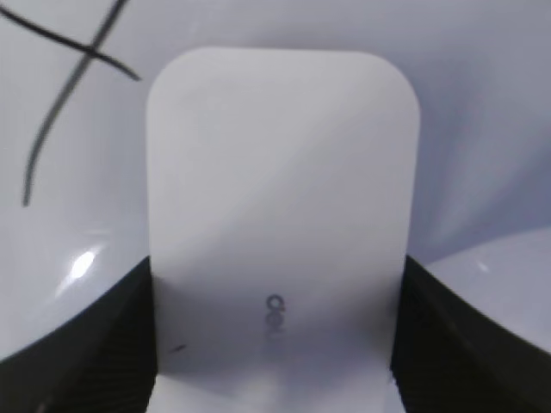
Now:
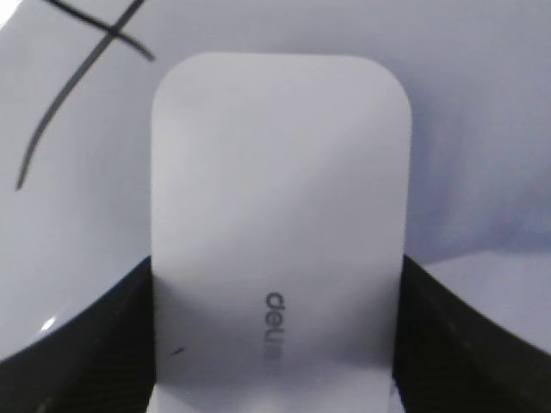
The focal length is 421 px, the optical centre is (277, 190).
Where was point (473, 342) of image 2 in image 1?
on the gripper
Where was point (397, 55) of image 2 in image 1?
[422, 59]
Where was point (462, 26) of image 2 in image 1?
[500, 25]
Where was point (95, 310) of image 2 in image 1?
on the gripper
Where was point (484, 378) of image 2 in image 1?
on the gripper
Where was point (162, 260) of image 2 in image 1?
moved
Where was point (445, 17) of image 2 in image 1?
[480, 15]
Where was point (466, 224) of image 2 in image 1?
[487, 237]
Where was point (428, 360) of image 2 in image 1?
on the gripper
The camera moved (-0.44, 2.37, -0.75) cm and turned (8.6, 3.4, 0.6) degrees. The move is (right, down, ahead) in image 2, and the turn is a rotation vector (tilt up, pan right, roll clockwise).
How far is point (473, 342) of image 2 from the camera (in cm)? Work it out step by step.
Match in image 1: it moves with the camera, so can't triangulate
Estimated depth: about 7.5 cm
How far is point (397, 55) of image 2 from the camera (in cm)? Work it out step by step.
Match in image 1: (422, 59)
Lens distortion: small
Corrected for the turn = (422, 59) rotated by (-8.6, -3.4, -0.6) degrees = (389, 126)
Disparity in y = 126 - 55 = 71 px
Pixels from centre = 126 - 190 = -64 px
Depth = (focal length * move down - pixels from centre * move ahead) / disparity = (421 * 2.37 - (-64) * (-0.75)) / 71 = (997.77 - 48) / 71 = 949.77 / 71 = 13.4 cm
